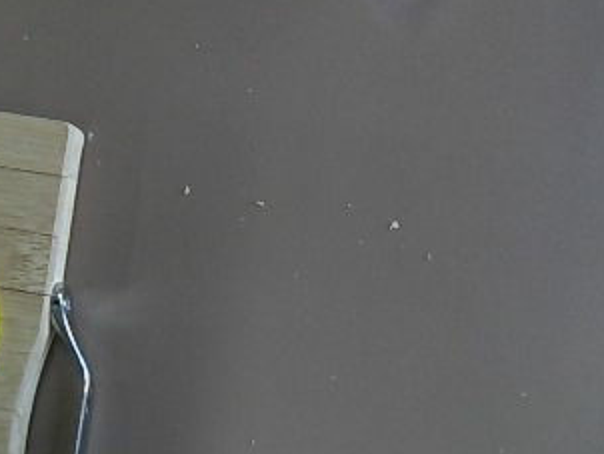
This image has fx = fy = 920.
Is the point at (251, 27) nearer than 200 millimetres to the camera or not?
No.

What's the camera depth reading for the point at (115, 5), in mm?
370 millimetres or so.

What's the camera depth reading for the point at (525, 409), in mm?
It's 349 millimetres away.

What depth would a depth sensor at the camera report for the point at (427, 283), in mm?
It's about 355 millimetres away.

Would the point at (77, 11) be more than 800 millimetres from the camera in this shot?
No.

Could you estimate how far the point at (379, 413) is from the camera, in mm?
About 352 millimetres.

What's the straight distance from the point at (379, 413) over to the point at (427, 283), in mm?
Roughly 53 millimetres in a straight line.

